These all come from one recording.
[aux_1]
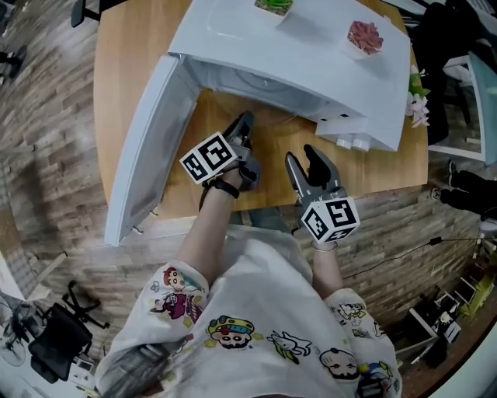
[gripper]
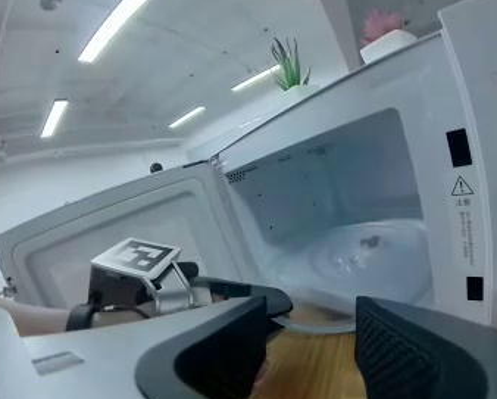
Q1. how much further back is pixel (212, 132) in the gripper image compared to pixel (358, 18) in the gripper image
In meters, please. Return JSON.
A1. {"result_m": 3.15}

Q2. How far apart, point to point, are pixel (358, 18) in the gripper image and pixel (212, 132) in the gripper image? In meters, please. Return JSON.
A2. {"result_m": 4.08}

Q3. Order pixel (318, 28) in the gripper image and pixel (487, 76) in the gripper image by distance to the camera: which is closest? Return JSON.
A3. {"result": "pixel (487, 76) in the gripper image"}

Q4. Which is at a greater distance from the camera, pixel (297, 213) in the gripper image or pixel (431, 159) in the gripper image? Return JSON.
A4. {"result": "pixel (297, 213) in the gripper image"}

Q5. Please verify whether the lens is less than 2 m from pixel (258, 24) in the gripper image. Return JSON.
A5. {"result": false}

